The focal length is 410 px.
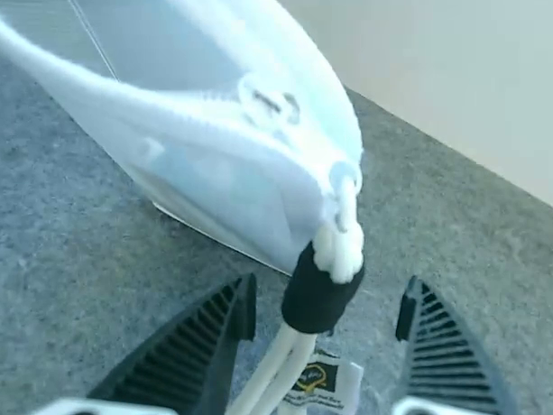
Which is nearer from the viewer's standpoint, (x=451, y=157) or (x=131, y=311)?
(x=131, y=311)

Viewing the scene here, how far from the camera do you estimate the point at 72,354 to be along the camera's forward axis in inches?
7.92

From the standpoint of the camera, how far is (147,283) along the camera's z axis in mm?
236

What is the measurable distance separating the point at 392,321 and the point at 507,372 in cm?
7.0

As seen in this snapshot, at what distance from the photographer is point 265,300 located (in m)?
0.245

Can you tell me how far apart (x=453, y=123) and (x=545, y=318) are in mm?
217

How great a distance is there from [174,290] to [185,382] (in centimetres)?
15.7

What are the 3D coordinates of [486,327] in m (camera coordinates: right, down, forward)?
(0.134, 0.077, 0.258)

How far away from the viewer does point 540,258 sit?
0.320 m

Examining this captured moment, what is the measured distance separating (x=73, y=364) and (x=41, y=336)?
0.92 inches

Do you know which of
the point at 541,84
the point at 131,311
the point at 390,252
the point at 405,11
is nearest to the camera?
the point at 131,311

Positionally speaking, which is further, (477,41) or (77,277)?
(477,41)

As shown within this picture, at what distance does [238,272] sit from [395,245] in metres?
0.121

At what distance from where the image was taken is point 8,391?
0.602 ft

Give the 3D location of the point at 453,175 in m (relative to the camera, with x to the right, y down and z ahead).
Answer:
(0.170, -0.031, 0.389)

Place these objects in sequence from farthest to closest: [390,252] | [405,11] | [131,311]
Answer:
[405,11] → [390,252] → [131,311]

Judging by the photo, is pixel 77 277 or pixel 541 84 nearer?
pixel 77 277

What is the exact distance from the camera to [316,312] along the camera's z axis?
0.409 feet

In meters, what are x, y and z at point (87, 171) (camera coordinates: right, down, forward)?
(-0.135, -0.025, 0.295)

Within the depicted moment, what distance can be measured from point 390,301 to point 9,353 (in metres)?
0.209

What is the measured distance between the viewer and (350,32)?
0.459m

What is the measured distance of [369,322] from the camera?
0.801ft

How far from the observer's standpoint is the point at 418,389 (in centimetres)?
8.4
